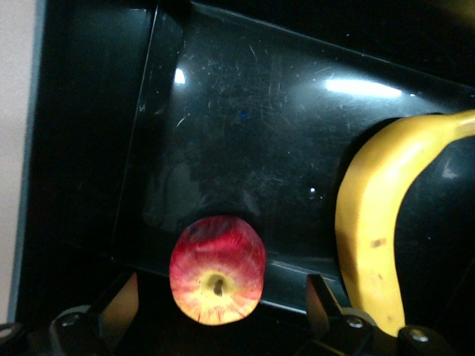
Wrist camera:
(1) If you flipped this picture across its horizontal axis, on which side of the banana at (364, 230) would the small red apple at (218, 269) be: right or left?
(A) left (B) right
Solution: (A) left
(2) If a sideways scanning beam hits the small red apple at (218, 269) after the banana at (364, 230), is it travelling toward the left or right?
(A) left (B) right
Solution: (A) left
